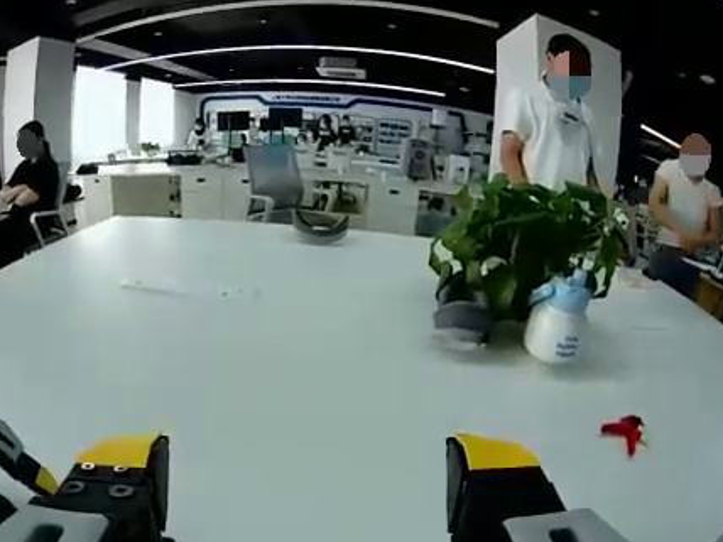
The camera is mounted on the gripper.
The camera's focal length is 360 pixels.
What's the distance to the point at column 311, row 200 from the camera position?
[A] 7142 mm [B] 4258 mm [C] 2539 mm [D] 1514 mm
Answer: [C]
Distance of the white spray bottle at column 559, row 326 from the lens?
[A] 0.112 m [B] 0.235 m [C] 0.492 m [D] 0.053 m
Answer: [C]
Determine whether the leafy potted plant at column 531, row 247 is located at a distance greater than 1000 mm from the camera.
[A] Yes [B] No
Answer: [B]
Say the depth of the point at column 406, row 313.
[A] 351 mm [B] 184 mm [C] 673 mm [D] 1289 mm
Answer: [C]
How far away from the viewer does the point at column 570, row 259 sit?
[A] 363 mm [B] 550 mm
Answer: [B]
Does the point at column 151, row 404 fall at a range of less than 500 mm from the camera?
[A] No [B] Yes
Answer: [B]
